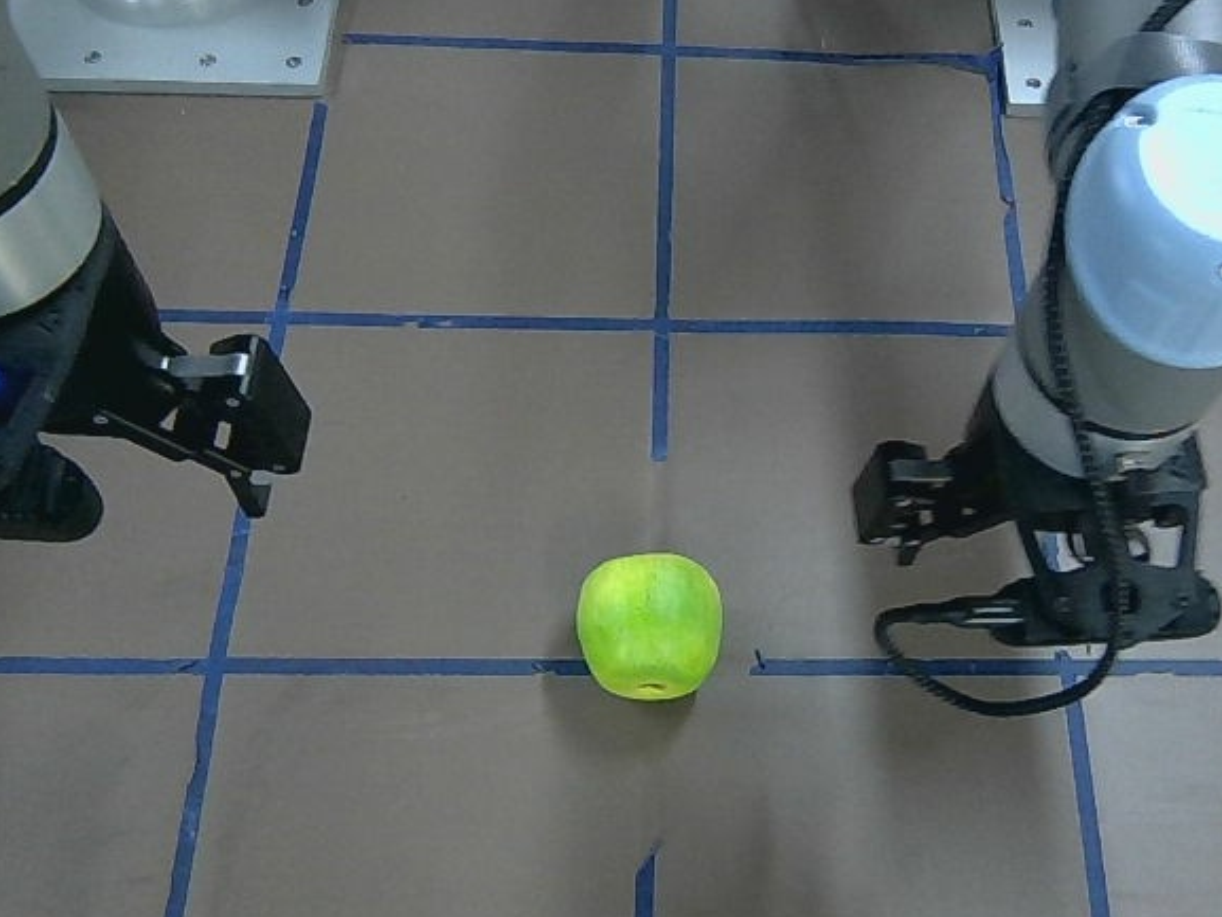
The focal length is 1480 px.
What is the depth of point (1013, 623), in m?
0.874
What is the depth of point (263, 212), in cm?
100.0
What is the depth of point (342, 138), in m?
1.039
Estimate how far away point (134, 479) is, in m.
0.902
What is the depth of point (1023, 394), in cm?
95.4
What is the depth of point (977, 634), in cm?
87.1
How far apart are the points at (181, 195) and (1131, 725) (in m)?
0.709
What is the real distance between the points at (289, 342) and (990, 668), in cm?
49.0
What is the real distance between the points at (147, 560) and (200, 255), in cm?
22.6
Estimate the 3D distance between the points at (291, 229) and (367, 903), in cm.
45.7
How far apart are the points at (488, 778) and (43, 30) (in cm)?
64.3
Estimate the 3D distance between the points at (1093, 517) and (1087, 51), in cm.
44.1
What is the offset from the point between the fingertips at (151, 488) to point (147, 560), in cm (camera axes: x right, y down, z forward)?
-10.5, 4.9, 24.3
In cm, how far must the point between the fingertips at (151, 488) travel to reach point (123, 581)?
27.1
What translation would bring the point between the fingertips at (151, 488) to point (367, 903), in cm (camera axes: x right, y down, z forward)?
5.0, 22.3, 15.2
